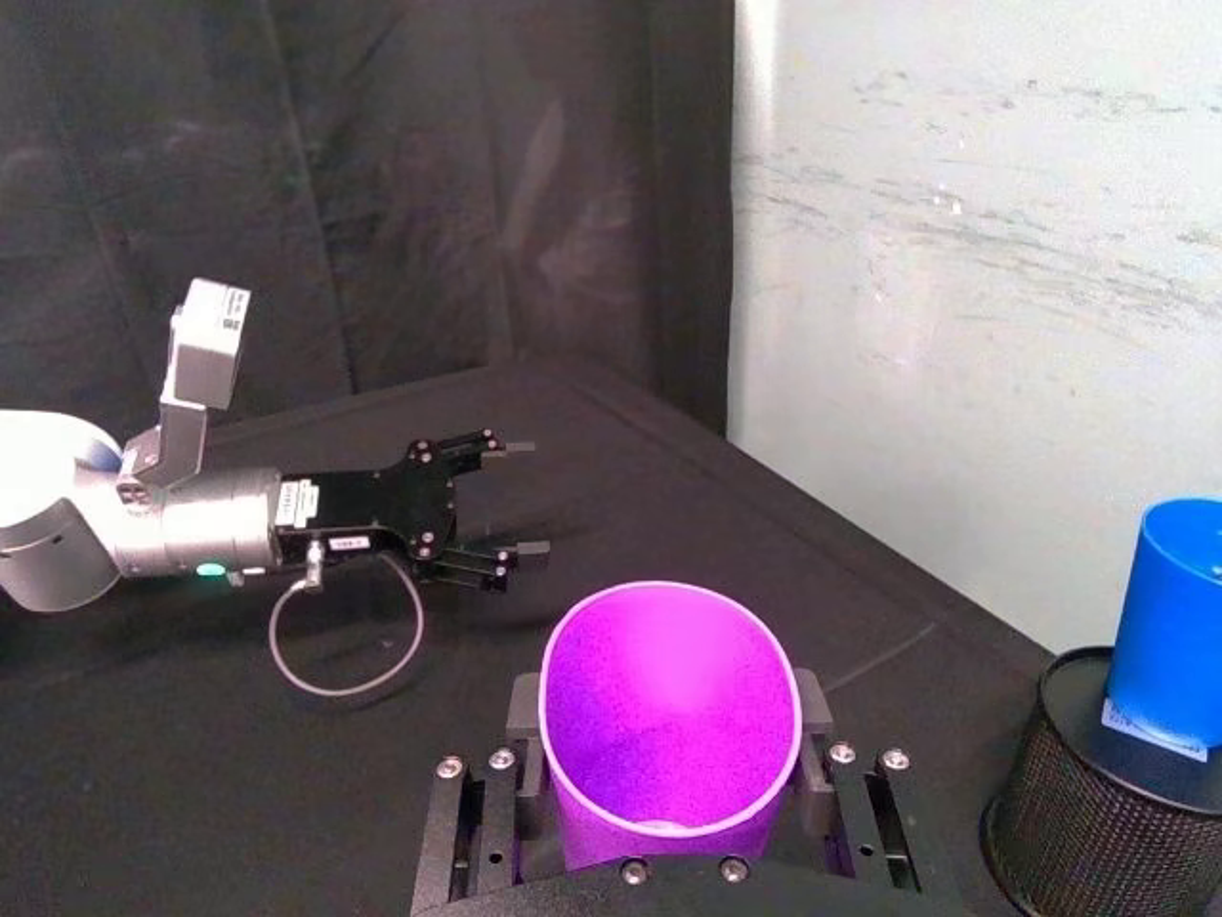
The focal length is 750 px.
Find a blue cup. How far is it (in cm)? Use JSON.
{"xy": [1165, 686], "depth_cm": 28.2}
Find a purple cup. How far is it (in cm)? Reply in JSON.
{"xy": [669, 688], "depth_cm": 17.1}
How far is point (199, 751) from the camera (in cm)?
41.9
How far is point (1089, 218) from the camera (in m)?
0.628
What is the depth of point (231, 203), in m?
0.702
